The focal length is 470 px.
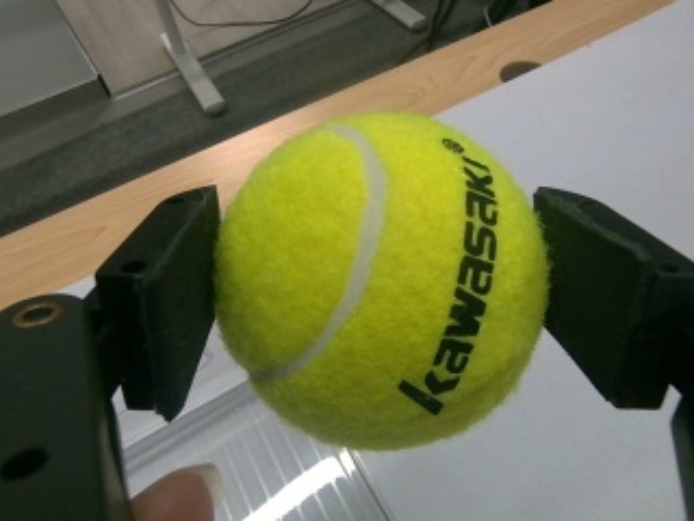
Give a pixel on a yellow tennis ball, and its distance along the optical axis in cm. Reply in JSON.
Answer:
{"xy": [378, 278], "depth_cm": 8.1}

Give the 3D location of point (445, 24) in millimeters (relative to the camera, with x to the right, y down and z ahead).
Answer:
(374, -892, 1780)

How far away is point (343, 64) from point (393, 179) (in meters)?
1.744

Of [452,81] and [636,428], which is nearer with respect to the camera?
[636,428]

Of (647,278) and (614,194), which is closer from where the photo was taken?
(647,278)

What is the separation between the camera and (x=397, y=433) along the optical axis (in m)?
0.091

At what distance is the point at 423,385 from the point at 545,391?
0.660 ft

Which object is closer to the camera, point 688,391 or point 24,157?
point 688,391

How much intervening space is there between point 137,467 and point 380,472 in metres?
0.128

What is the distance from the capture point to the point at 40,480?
0.160 ft

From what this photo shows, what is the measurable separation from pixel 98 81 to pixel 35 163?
383mm

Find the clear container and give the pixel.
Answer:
[254,465]

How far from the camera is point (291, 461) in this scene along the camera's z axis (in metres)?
0.244

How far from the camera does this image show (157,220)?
9.4cm

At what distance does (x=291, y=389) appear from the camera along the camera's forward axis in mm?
91

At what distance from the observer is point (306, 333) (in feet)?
0.282

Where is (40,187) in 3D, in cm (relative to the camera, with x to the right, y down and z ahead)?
(-92.7, -21.9, 140.8)

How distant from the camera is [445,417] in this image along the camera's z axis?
9.0 cm

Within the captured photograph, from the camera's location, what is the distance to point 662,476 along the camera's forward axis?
229 mm
